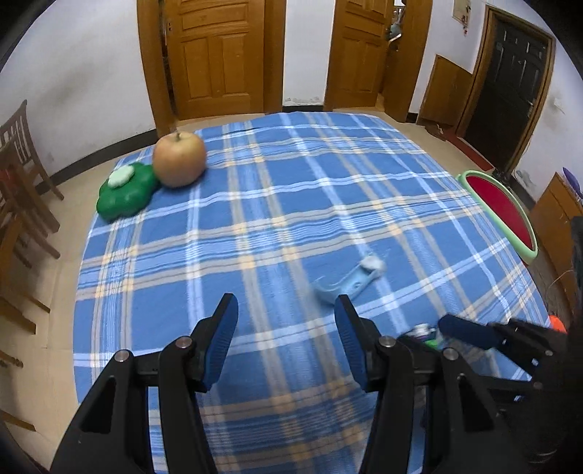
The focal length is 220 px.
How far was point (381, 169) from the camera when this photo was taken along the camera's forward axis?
0.920 feet

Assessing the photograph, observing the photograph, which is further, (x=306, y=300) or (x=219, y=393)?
(x=306, y=300)

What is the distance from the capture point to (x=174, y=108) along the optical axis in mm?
1507

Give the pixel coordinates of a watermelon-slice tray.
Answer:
(502, 212)

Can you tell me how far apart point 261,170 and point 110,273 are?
20.6cm

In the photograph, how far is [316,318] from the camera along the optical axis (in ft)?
0.520

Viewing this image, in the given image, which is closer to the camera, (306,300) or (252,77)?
(306,300)

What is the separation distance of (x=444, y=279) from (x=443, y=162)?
71.21 inches

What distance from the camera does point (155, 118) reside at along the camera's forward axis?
4.032ft

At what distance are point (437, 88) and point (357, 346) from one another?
265.5 centimetres

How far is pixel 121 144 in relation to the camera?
1243 mm

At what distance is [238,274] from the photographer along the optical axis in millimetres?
177

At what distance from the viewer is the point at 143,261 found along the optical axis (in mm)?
178

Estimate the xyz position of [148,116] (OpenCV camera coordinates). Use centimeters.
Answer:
(-101.3, -89.8, 119.3)

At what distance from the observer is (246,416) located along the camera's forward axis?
0.366 feet

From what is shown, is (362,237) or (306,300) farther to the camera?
(362,237)

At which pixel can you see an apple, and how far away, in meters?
(179,159), 0.205 meters

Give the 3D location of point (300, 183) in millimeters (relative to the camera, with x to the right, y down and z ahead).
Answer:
(13, -66, 249)

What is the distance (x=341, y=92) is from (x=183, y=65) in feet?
4.726
